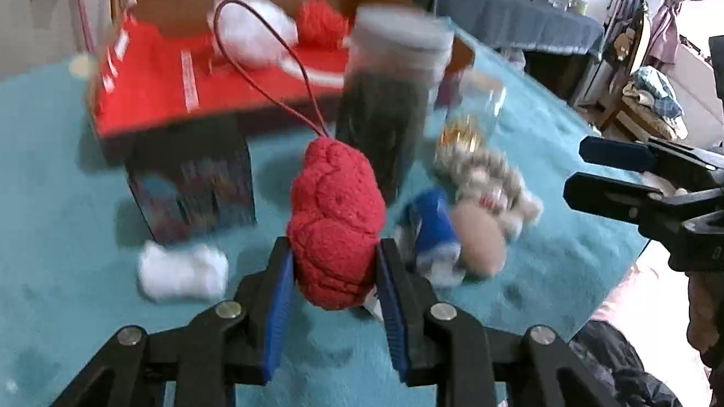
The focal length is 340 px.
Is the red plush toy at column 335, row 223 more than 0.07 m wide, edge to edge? no
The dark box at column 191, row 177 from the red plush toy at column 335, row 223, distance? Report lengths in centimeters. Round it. 8
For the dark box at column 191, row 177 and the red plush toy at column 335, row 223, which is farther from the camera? dark box
